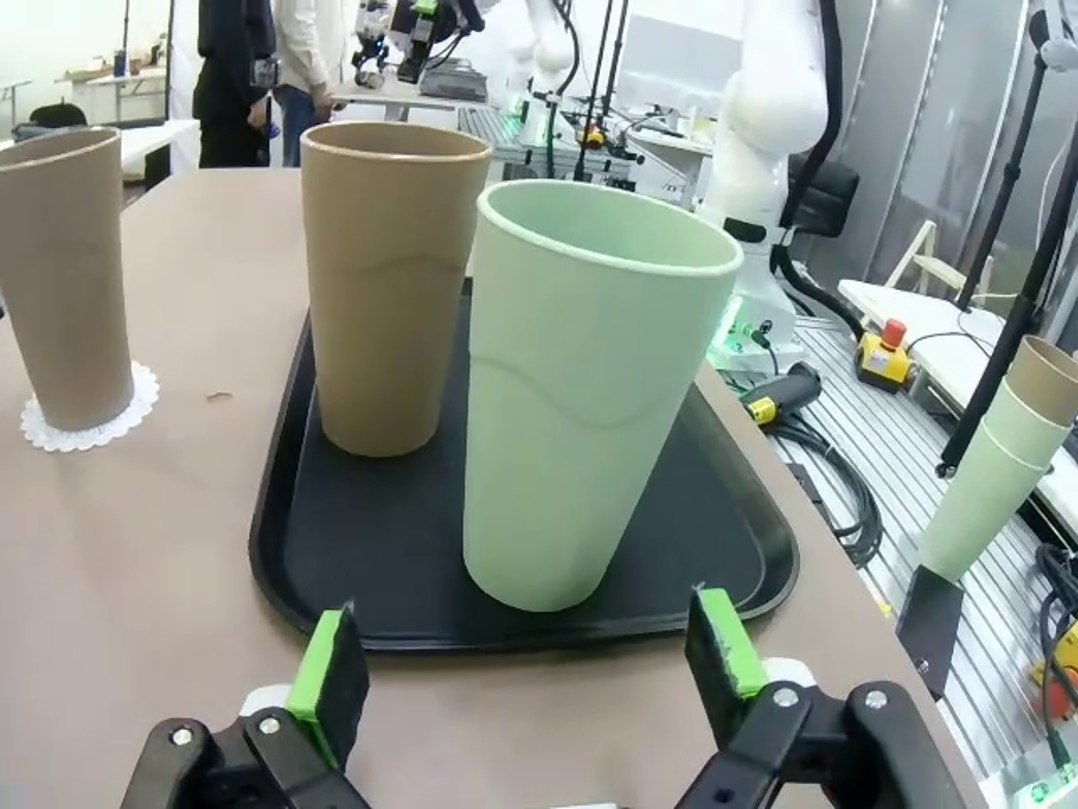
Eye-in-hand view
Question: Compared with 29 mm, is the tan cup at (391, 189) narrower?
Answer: No.

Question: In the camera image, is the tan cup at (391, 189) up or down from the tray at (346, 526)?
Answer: Up.

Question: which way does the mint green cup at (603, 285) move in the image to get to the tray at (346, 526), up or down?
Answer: Down.

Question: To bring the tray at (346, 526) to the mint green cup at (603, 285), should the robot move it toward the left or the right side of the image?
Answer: Right.

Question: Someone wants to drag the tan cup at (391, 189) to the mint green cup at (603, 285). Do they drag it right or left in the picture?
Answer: Right.

